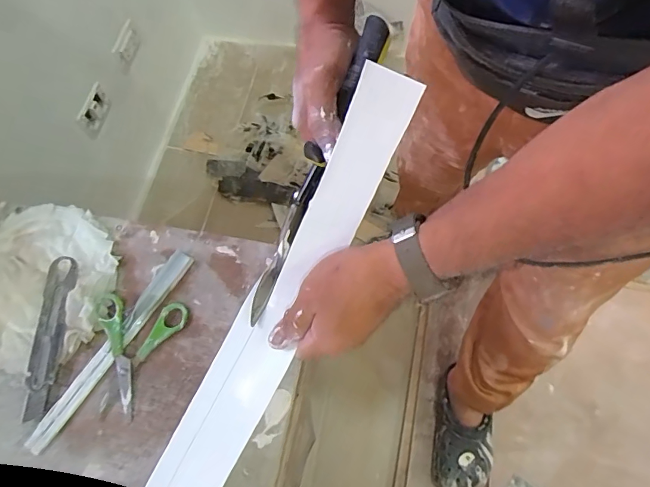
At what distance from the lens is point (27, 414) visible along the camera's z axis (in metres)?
0.425

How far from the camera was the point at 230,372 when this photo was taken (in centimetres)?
36.6

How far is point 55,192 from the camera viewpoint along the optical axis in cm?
92.3

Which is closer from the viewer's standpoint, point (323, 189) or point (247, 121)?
point (323, 189)

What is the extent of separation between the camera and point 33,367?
0.431 m

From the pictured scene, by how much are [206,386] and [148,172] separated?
3.248 feet

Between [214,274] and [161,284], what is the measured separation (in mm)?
55

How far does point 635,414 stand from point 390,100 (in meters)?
0.921

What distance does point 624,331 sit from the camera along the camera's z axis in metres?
0.976

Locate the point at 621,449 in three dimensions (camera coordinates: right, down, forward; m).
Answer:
(0.567, 0.394, 0.862)

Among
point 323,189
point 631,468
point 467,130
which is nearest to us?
point 323,189

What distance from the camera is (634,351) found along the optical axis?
0.953m

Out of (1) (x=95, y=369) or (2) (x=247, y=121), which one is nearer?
(1) (x=95, y=369)

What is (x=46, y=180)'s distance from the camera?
0.889 m

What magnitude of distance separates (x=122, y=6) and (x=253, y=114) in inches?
15.60

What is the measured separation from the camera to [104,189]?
3.524 feet

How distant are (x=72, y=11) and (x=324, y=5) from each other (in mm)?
834

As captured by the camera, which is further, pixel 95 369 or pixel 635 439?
pixel 635 439

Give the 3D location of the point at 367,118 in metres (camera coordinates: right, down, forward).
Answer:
(0.028, -0.084, 0.304)

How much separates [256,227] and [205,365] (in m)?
0.708

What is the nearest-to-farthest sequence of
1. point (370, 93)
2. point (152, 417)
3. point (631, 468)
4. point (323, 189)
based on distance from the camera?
point (370, 93)
point (323, 189)
point (152, 417)
point (631, 468)

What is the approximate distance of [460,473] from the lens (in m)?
0.829

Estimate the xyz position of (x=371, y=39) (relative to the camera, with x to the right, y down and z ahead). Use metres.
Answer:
(0.033, -0.146, 0.322)
